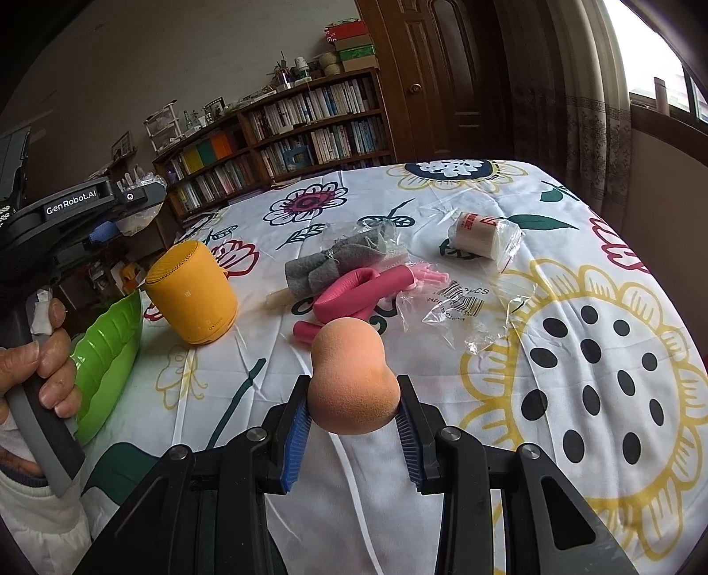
- Determine the additional camera distance of the wrapped white roll near [480, 232] over the floral tablecloth near [575, 398].
A. 6cm
B. 9cm
- B
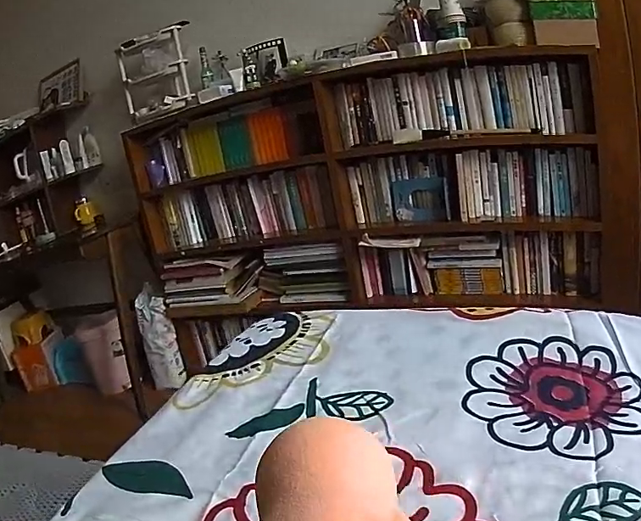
- Determine the additional camera distance of the surface at [141, 86] over the surface at [516, 286].
A. 10cm
B. 30cm
C. 14cm
D. 20cm
- B
